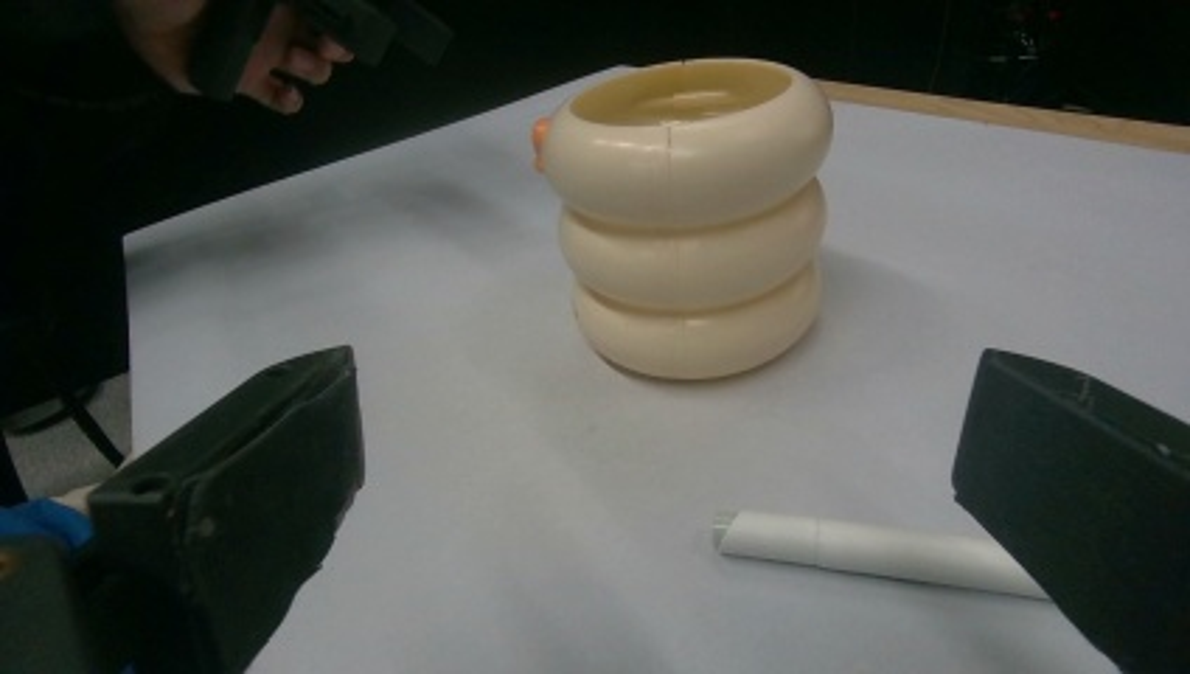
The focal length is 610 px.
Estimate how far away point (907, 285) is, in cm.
26.8
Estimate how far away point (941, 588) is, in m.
0.159
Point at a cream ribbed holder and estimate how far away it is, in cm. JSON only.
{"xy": [683, 147], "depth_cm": 18.2}
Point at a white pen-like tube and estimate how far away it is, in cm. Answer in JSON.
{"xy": [840, 546], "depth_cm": 16.3}
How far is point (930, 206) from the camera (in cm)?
31.9
